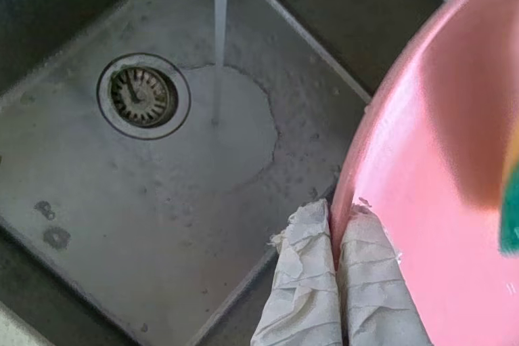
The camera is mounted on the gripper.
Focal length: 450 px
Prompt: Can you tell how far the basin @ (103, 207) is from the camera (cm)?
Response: 55.3 cm

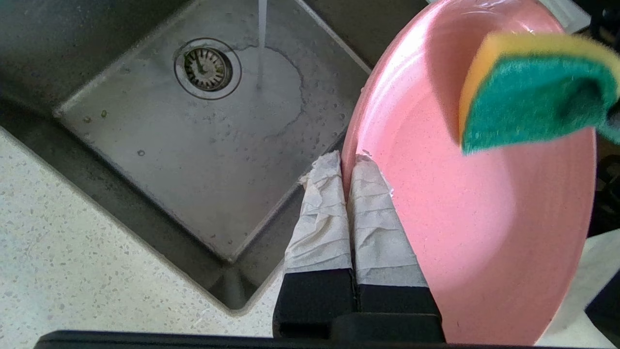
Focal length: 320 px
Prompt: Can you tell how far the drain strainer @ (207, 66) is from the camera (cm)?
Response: 58.7 cm

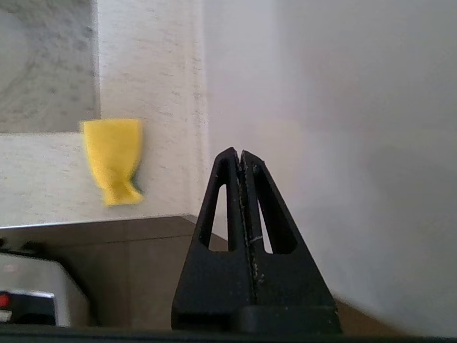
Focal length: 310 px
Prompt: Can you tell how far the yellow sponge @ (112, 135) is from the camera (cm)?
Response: 34.8 cm

